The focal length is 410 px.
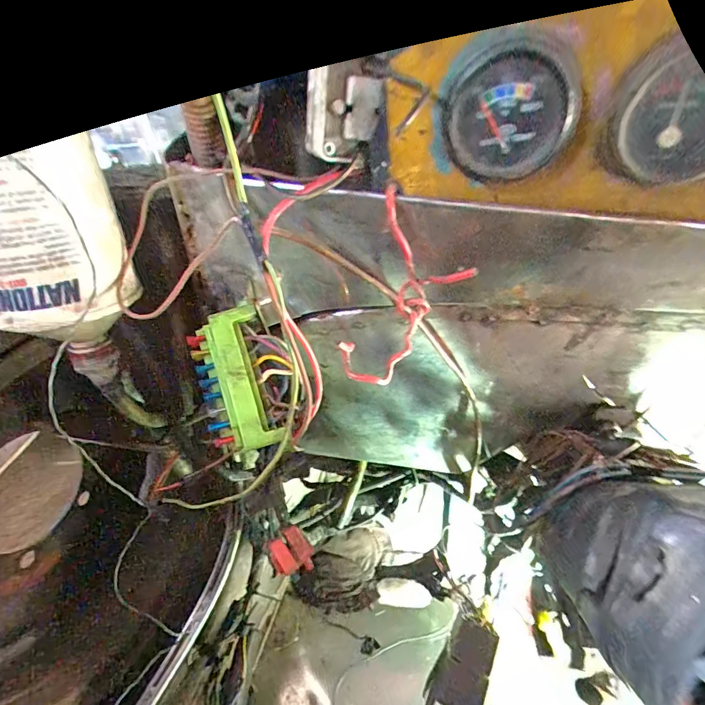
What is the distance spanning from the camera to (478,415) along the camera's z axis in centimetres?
38.4

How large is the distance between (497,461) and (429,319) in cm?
20.3

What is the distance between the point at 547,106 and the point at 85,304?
0.868 feet

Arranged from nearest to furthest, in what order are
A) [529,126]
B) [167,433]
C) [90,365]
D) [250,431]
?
[529,126]
[250,431]
[90,365]
[167,433]

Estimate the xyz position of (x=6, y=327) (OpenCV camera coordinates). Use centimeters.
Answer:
(-20.6, -1.5, 24.2)

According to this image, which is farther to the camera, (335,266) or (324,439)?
(324,439)

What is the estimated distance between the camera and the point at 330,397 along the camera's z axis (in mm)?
358

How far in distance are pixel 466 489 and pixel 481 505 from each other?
0.03 metres

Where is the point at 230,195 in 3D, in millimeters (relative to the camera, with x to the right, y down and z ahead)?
(-72, -93, 241)

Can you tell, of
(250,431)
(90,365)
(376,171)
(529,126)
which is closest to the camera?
(529,126)

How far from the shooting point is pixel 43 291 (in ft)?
0.75

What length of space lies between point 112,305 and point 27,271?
0.04 meters

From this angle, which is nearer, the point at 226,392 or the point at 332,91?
the point at 332,91

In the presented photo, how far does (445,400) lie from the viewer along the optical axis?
14.66 inches

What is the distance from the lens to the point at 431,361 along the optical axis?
13.14 inches

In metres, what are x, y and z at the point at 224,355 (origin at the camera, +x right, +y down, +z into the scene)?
(-0.082, 0.002, 0.262)

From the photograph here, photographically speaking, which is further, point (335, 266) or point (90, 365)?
point (90, 365)

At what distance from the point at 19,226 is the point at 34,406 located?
0.19 meters

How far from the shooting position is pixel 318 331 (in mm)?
313

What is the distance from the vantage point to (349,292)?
28.0 cm

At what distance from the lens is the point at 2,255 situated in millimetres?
216

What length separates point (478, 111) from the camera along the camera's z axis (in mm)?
188

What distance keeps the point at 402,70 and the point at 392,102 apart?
0.01 metres
